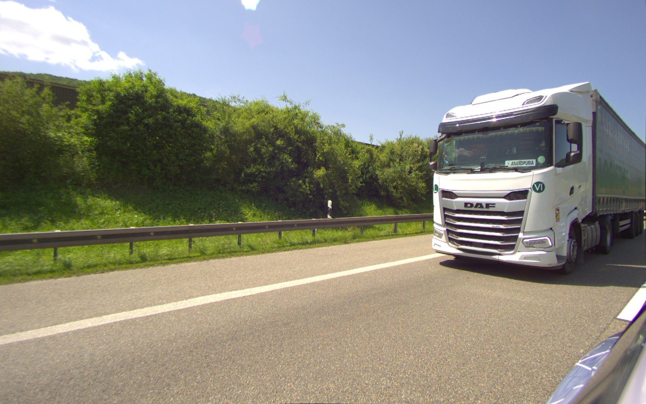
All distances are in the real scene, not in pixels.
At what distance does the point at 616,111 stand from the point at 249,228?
35.4 ft

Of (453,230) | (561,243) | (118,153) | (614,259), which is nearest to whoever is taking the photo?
(561,243)

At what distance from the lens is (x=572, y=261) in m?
6.81

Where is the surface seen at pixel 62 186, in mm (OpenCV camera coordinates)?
(-7791, -339, 10163)

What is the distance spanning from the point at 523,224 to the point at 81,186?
12134 mm

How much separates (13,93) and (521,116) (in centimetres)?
1300

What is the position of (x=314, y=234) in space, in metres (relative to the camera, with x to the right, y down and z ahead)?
(-0.14, 1.13, 10.90)

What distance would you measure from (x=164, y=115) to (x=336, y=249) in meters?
7.68

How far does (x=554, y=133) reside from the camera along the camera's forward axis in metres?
6.08

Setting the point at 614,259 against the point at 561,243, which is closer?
the point at 561,243

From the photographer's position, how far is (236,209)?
12612 mm

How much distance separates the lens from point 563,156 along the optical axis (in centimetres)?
650

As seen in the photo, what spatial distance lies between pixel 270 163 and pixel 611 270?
11246 millimetres

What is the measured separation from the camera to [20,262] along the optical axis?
6.24 metres

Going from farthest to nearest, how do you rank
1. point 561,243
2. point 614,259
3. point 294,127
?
point 294,127, point 614,259, point 561,243

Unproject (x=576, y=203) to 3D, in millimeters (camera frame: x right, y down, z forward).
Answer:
(5157, 96, 6691)

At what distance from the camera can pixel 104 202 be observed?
1024cm

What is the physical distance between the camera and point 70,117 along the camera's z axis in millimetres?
12137

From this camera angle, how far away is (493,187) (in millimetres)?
6541

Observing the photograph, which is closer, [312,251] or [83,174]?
[312,251]

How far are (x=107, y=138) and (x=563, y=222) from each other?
1295cm

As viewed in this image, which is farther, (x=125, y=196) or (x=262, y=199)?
(x=262, y=199)

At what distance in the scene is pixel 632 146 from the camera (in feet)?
37.9
